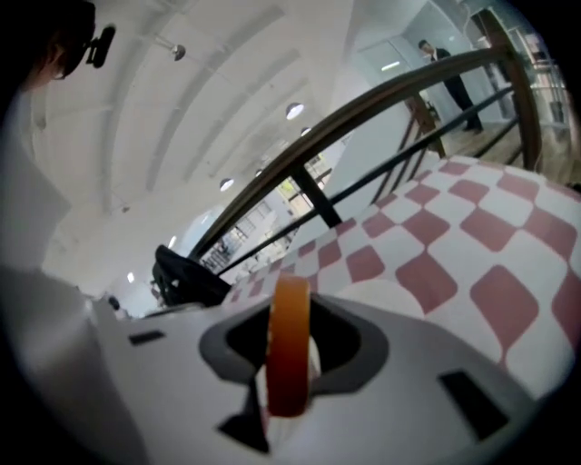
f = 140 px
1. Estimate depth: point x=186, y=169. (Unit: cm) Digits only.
367.8
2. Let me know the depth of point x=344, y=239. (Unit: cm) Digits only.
33.2
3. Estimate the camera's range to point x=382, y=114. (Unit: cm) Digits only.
122.8
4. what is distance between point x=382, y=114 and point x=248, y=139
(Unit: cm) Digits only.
474.6
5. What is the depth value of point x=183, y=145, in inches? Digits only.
109.4
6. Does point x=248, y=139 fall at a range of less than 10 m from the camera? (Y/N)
Y
